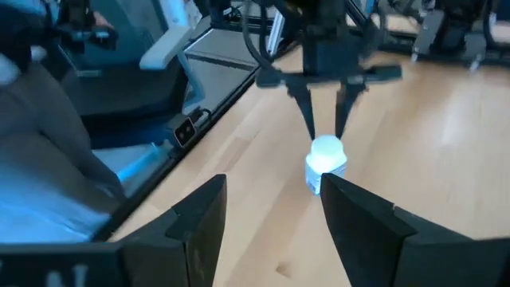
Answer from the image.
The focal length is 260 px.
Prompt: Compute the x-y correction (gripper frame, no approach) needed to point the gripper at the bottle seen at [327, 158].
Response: 8.4 centimeters right, then 7.8 centimeters down

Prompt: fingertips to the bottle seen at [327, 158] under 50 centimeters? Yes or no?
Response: yes

